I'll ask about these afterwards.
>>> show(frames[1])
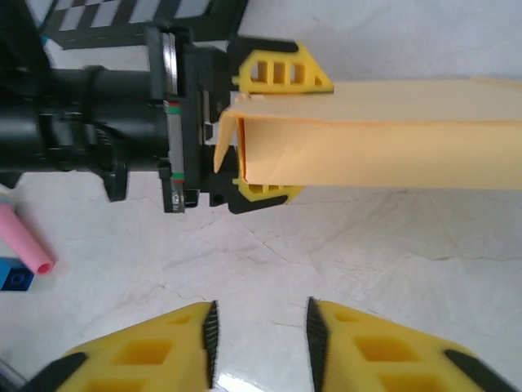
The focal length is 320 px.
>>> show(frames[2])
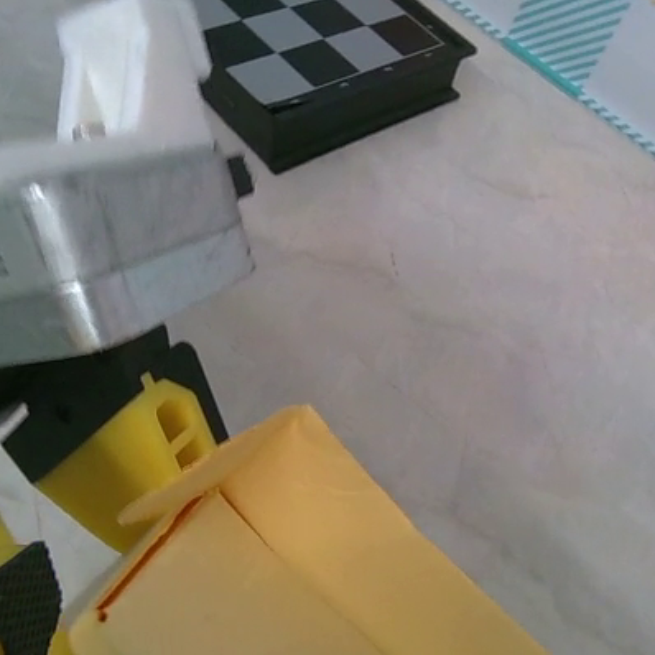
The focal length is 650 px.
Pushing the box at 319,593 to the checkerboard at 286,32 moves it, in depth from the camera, farther
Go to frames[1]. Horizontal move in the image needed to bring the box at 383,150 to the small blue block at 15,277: left.
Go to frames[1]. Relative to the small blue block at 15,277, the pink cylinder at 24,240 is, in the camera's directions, 0.003 meters right, 0.044 meters up and 0.013 meters forward.
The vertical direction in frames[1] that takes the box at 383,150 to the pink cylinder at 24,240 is down.
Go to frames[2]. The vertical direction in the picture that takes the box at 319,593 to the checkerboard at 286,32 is up.
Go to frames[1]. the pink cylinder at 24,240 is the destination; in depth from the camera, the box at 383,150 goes farther
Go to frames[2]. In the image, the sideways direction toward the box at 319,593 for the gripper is left.
